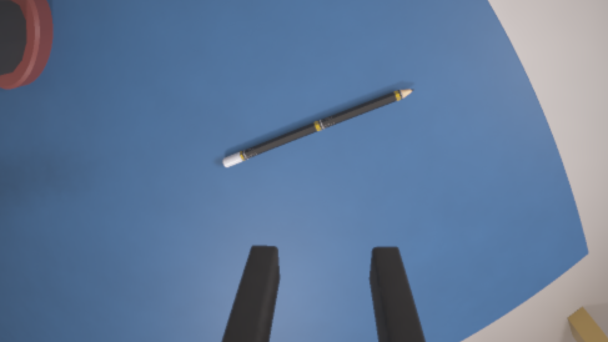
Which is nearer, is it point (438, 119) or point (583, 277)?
point (438, 119)

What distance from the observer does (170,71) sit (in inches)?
9.17

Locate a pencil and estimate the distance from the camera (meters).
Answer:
(316,126), 0.237 meters

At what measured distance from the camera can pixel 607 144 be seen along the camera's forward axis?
1.135 metres

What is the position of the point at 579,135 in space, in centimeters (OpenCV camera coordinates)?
(113.2, -13.1, 112.9)

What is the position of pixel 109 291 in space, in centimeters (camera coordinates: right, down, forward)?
(-20.3, 12.7, 31.4)

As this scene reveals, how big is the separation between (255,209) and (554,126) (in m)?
1.342

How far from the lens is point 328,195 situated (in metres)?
0.263

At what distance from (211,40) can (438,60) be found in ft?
0.518

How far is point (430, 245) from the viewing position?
27.7cm

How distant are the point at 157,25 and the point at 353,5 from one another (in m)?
0.138

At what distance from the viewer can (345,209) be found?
0.267m

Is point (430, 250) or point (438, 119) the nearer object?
point (438, 119)

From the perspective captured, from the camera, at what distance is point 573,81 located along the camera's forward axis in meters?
1.053

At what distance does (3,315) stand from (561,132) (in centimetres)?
169.8

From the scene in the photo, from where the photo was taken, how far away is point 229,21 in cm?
21.9

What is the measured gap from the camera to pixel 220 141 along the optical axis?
251 millimetres
